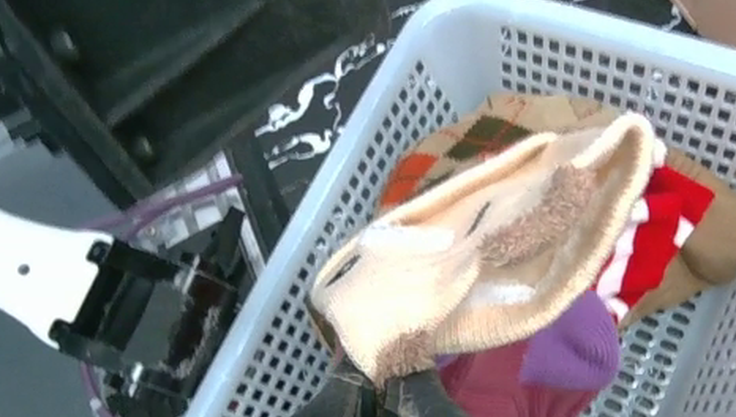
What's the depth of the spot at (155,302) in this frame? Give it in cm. 37
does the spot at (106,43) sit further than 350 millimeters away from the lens no
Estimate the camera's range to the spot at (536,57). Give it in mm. 422
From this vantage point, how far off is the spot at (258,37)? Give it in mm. 175
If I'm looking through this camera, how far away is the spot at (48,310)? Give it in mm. 371
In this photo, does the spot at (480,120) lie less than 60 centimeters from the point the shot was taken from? yes
